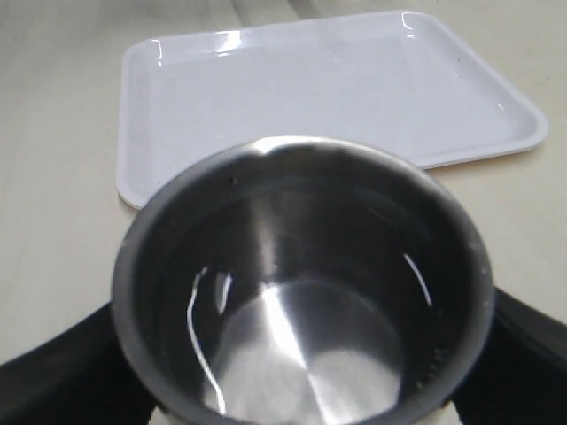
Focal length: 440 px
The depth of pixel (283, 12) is 42.0 centimeters.
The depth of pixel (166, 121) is 29.5 centimeters.
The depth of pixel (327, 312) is 12.2 centimeters.
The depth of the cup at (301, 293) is 12.6 centimeters.
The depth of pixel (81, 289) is 20.5 centimeters.
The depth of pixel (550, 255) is 22.0 centimeters.
